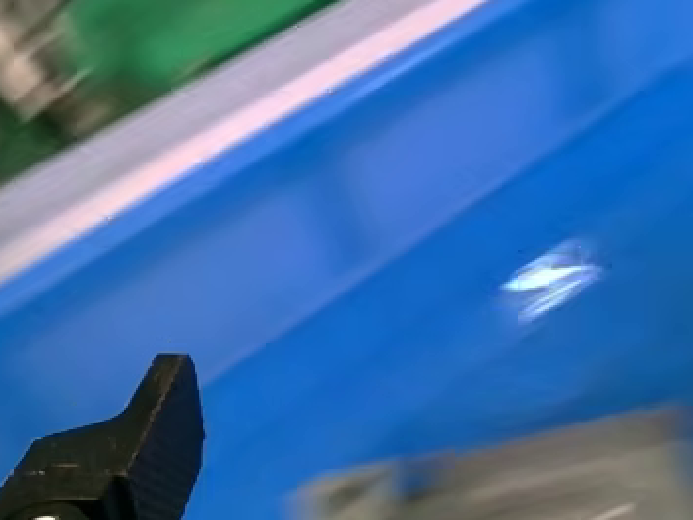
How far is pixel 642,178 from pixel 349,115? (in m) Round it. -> roughly 0.12 m
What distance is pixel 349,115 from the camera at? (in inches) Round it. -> Depth: 11 in.
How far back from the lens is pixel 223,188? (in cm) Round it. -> I'd say 27 cm.
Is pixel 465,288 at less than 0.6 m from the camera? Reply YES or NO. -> YES
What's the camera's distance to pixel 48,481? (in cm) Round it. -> Its depth is about 12 cm.
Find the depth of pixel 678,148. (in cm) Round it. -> 33 cm or so.
